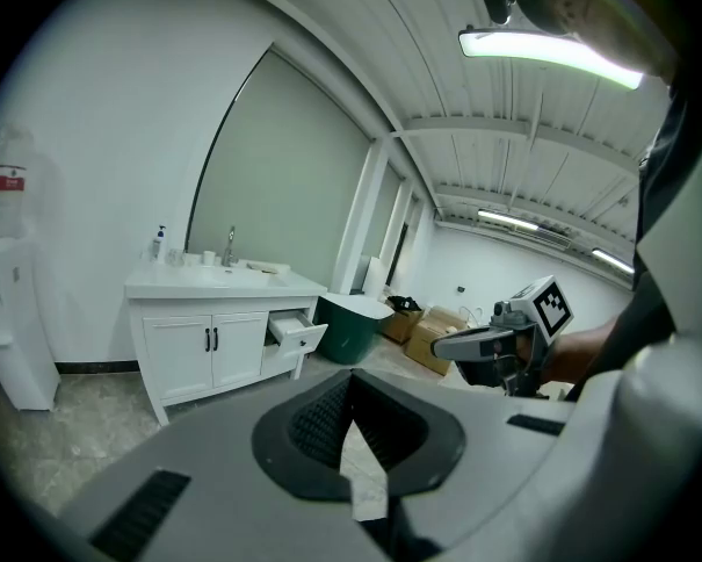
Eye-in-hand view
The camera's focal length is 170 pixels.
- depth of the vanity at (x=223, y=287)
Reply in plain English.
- The vanity at (x=223, y=287) sits about 2.1 ft away.
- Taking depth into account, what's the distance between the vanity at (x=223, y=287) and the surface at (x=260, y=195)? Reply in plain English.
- Best guess: 3.0 ft.
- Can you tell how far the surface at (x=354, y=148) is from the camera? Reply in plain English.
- 5.8 ft or so.
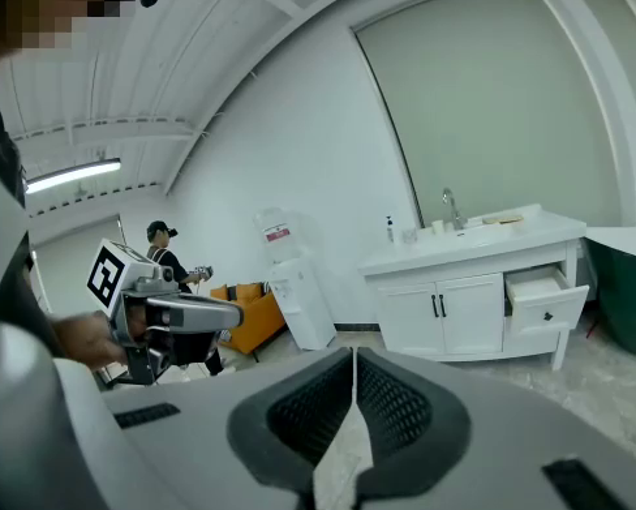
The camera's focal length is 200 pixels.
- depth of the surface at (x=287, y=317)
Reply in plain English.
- The surface at (x=287, y=317) sits about 5.8 ft away.
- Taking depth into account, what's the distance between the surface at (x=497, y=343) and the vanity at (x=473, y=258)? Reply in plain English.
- Best guess: 1.6 ft.
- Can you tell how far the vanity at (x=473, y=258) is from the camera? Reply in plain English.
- 2.1 ft or so.
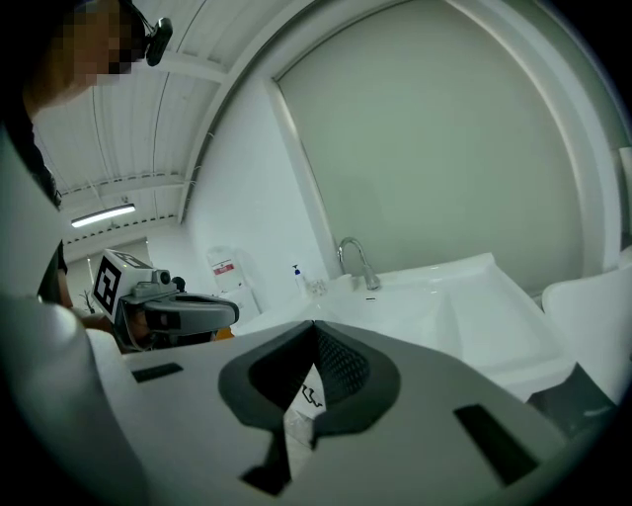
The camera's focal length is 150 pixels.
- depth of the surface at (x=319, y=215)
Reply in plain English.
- The surface at (x=319, y=215) sits about 3.0 ft away.
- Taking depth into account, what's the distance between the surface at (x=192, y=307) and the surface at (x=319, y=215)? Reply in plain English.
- Best guess: 2.8 ft.
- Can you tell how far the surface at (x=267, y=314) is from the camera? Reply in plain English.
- 2.3 ft or so.
